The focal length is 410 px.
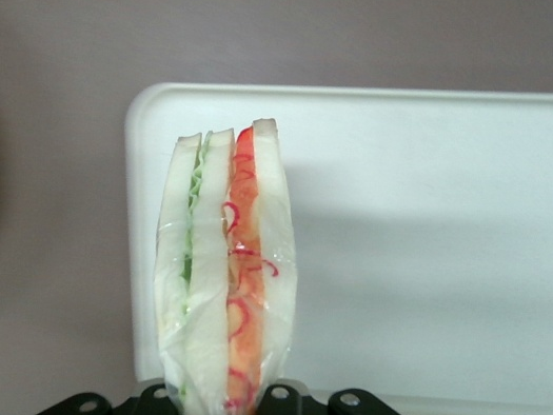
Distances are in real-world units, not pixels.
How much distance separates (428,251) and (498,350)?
0.105 metres

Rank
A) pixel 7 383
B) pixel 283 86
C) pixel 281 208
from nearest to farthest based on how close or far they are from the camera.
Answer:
pixel 281 208
pixel 283 86
pixel 7 383

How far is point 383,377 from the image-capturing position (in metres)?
0.343

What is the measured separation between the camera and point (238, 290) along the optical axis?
12.9 centimetres

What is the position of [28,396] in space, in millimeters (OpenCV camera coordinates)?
(-231, 176, 358)

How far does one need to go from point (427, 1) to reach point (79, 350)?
0.394m

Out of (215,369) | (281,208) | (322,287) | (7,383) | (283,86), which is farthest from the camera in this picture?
(7,383)

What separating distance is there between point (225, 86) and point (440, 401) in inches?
12.37

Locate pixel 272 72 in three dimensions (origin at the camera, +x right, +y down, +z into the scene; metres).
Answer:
(-0.004, -0.100, 0.308)

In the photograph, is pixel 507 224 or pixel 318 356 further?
pixel 318 356

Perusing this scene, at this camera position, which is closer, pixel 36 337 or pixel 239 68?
pixel 239 68

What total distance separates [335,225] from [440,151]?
0.095 meters

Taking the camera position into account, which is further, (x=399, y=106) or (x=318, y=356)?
(x=318, y=356)

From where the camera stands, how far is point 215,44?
0.306 meters

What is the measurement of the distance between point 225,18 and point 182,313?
0.816ft

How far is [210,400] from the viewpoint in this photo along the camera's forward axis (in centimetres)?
11.0

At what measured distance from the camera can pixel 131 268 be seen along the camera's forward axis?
1.099ft

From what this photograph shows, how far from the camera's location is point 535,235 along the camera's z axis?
321 mm

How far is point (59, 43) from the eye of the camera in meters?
0.307

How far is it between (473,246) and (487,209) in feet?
0.101

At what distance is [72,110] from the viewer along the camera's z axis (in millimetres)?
315

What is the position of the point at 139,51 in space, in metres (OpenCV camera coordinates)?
(-0.103, -0.117, 0.308)

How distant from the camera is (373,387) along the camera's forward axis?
34.5 cm
